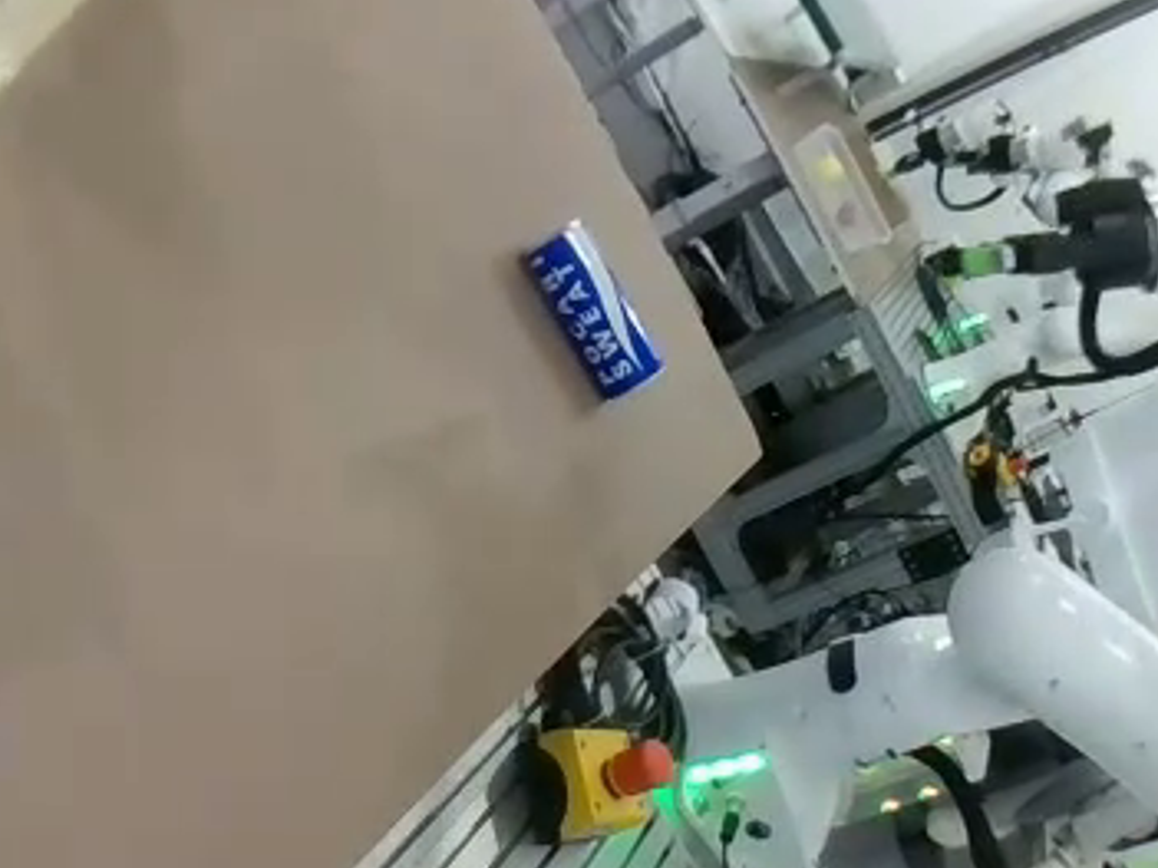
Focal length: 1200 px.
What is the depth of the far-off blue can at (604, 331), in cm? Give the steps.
Physical span: about 13.1 cm
Opposite edges: (549, 240), (638, 387)
Span in the image = sqrt((638 - 549)^2 + (387 - 240)^2) = 172 px
Distance = focal length * physical span / span in the image = 1200 * 13.1 / 172 = 91.4 cm
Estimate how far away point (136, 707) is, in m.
0.444
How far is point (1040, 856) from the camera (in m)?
4.006
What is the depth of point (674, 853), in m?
1.012
